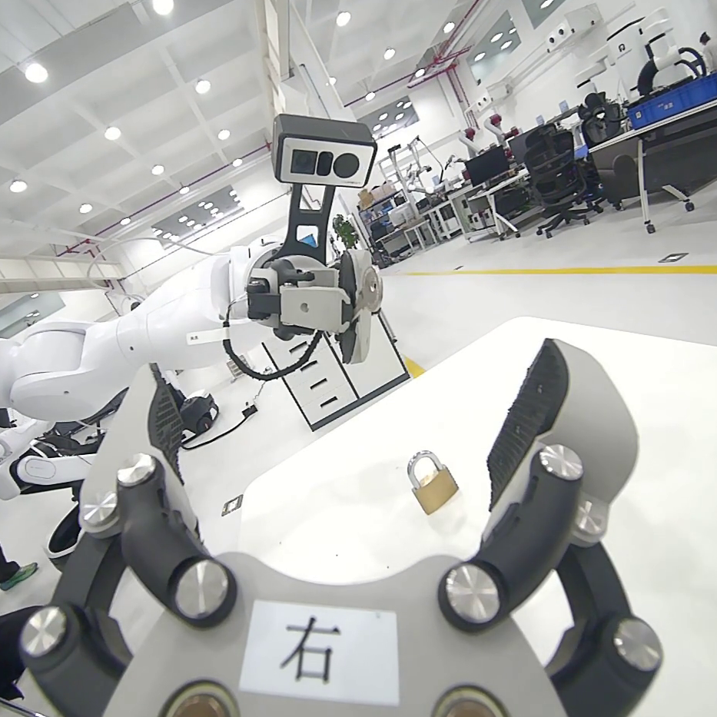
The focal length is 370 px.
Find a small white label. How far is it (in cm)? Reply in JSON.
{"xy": [302, 651], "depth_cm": 5.0}
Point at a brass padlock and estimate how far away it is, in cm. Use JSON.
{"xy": [435, 487], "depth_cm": 38.0}
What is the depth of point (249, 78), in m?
4.967
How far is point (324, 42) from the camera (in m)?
4.957
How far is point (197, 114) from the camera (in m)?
5.043
